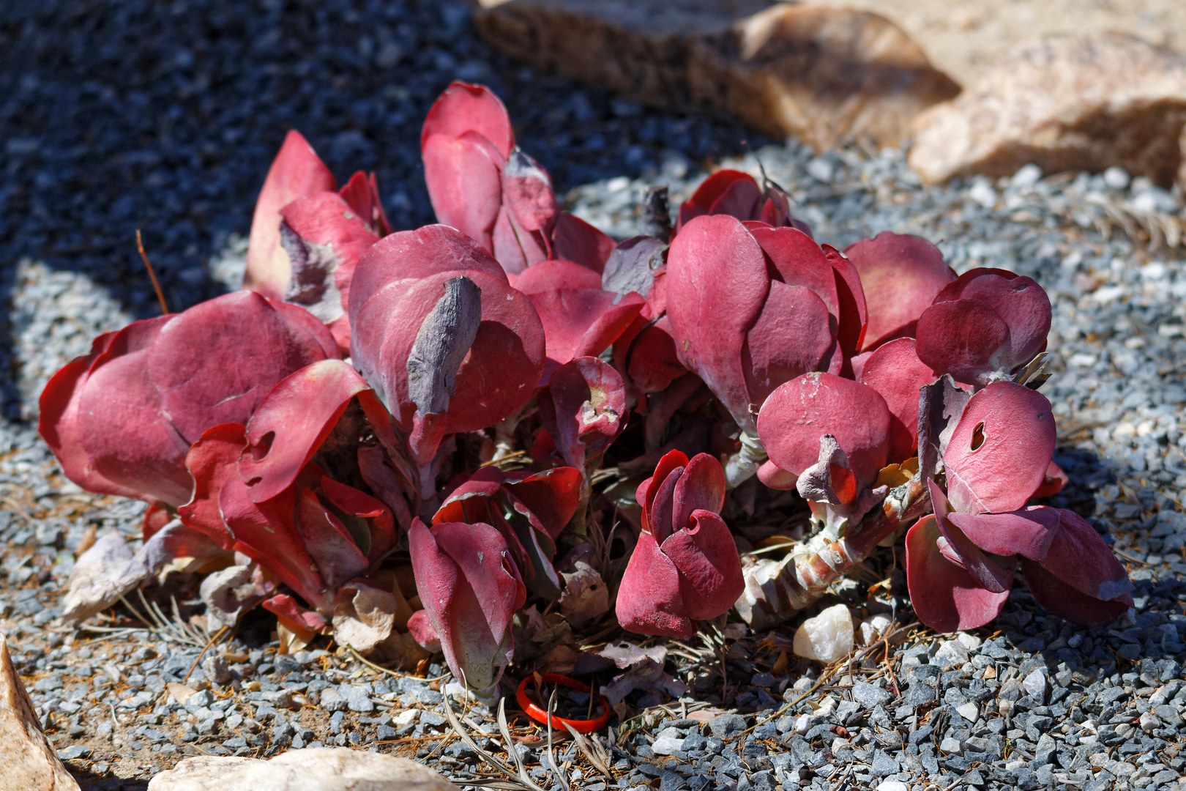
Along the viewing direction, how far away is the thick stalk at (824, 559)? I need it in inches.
Approximately 23 in.
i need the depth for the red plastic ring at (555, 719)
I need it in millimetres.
Around 584 mm.
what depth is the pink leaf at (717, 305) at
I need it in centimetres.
Close to 58 cm.
